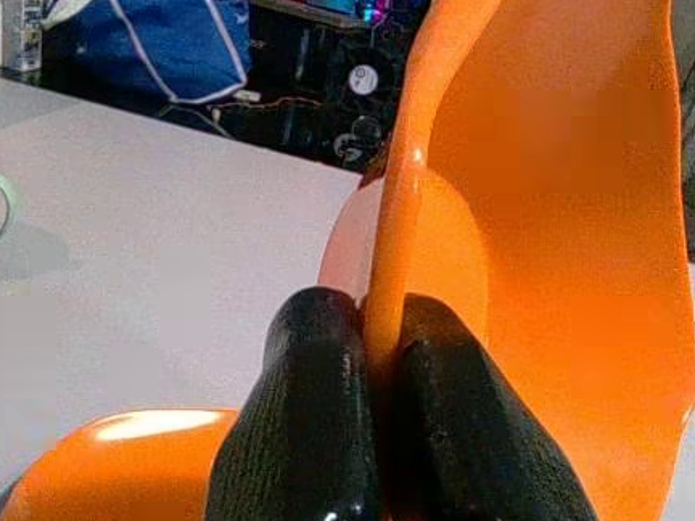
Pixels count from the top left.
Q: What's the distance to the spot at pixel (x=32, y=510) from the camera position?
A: About 23.5 cm from the camera.
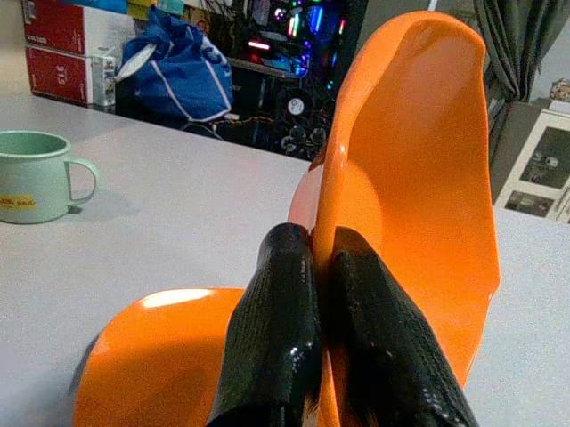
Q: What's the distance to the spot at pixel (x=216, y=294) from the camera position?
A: About 30.0 cm from the camera.
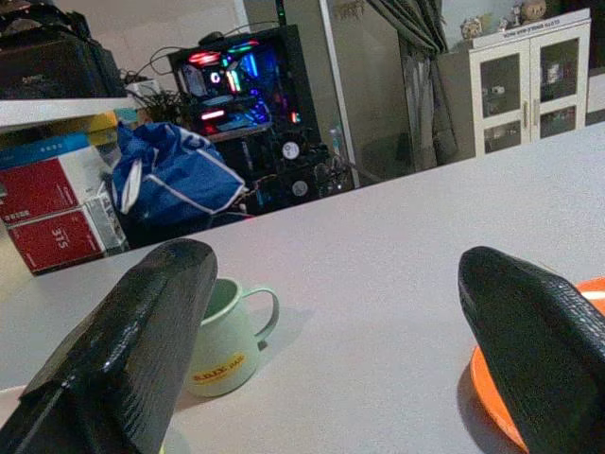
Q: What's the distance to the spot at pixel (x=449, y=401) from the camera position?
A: About 27.0 cm from the camera.
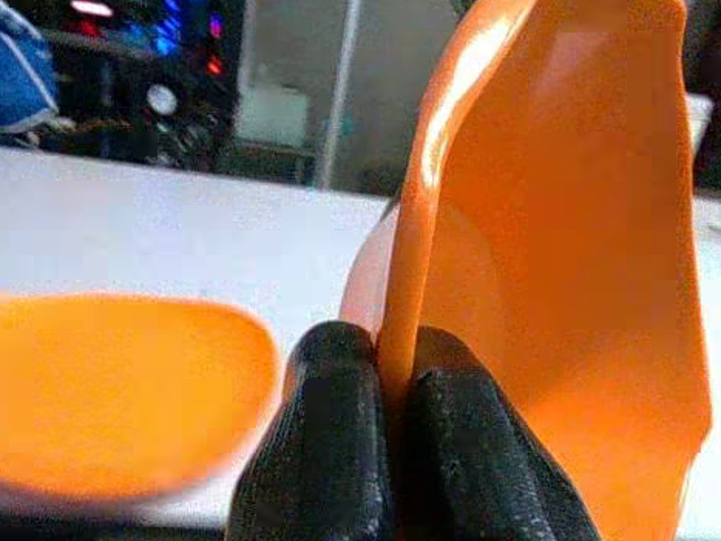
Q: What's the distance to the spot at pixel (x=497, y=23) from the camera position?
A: About 9.7 cm from the camera.
